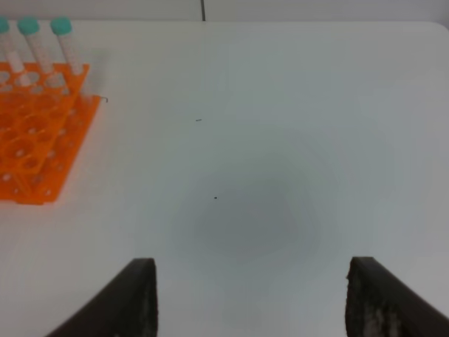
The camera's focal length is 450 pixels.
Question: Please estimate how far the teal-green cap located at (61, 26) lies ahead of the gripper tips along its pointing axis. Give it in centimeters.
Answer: Still 40.3 centimeters.

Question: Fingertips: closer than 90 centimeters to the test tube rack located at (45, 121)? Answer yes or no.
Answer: yes

